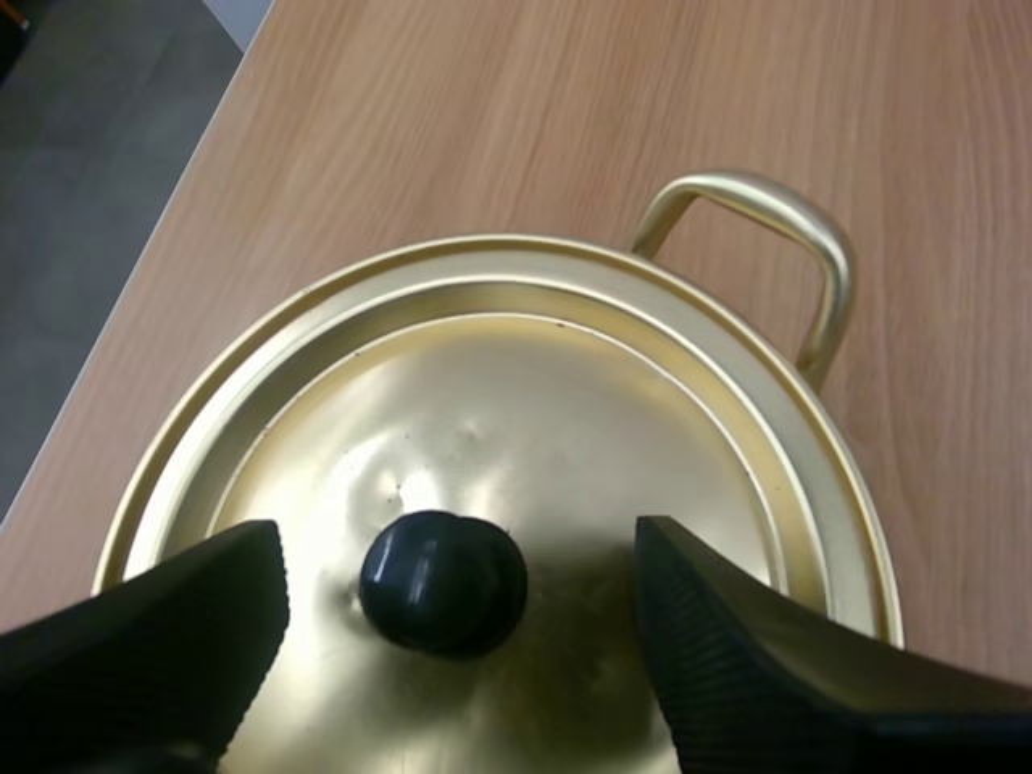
The breadth of the knob seen at <444, 581> is about 0.032m.
